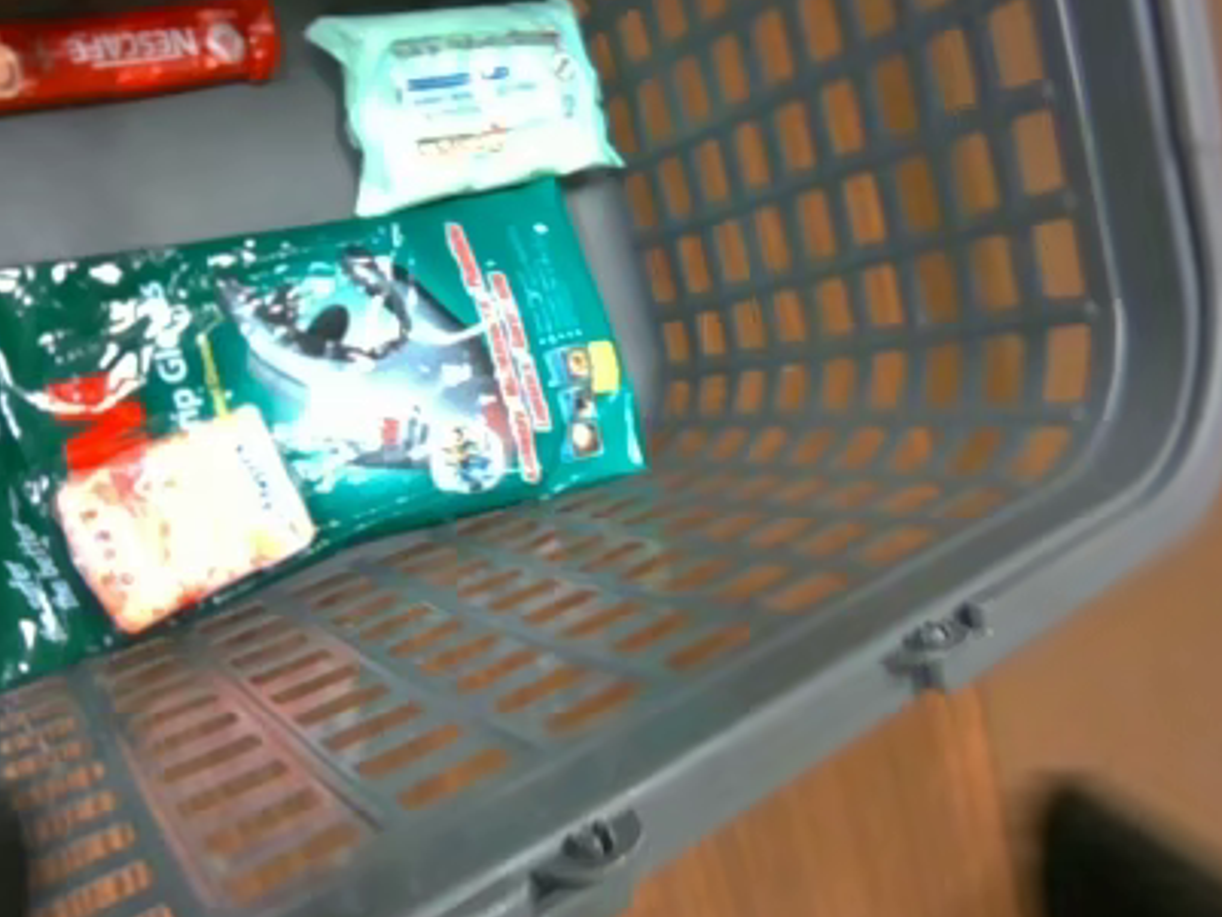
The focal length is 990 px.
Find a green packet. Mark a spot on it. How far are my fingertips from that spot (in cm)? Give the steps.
Where the fingertips would meet: pixel (546, 833), depth ~ 9.5 cm
Green packet: pixel (150, 418), depth ~ 35.3 cm
Ahead = object depth - fingertip depth = 35.3 - 9.5 = 25.8 cm
Right of the fingertips ~ -14.4 cm
Down from the fingertips ~ -5.7 cm
Straight-line distance = sqrt(ahead**2 + right**2 + down**2) = sqrt(25.8**2 + (-14.4)**2 + (-5.7)**2) = 30.1 cm
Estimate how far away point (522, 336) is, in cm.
42.1
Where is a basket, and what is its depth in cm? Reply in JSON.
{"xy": [361, 787], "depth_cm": 20.9}
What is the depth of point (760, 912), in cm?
56.2
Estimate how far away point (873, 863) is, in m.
0.609
